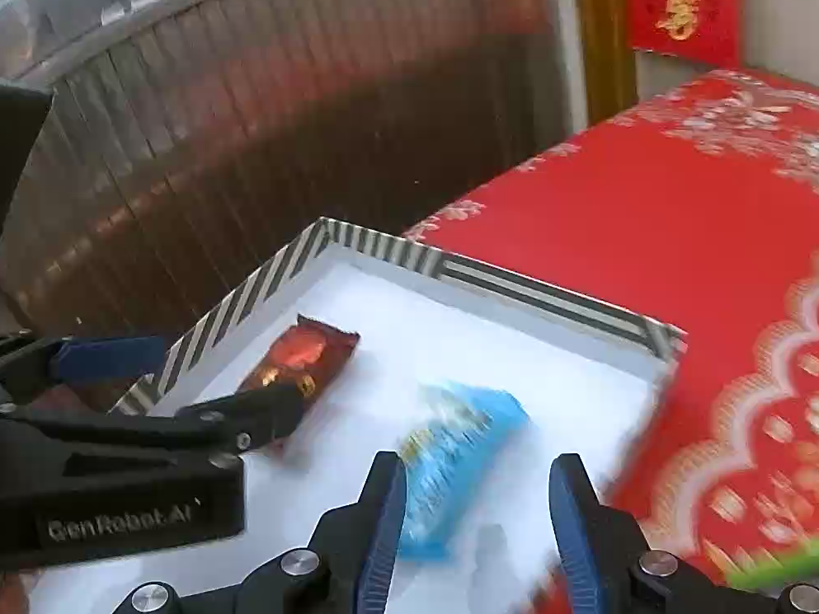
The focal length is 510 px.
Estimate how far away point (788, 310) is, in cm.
23.3
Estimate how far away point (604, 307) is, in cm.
20.5
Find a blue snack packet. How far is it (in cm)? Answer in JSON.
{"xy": [450, 451], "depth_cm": 18.6}
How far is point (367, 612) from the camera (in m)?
0.075
